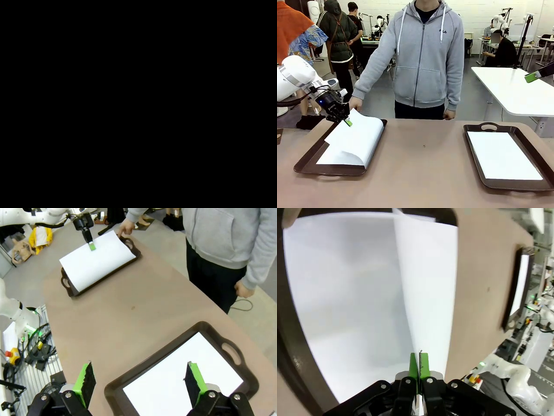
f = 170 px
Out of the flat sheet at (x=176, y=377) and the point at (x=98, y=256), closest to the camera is the flat sheet at (x=176, y=377).
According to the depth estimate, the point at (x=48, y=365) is 76 cm from the camera.
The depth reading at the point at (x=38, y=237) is 308 cm.
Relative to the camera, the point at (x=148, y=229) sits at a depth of 245 cm.
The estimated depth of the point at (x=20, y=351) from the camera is 84 cm.
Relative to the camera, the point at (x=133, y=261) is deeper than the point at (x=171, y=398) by 34 cm.
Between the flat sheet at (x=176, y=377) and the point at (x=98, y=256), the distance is 62 cm.
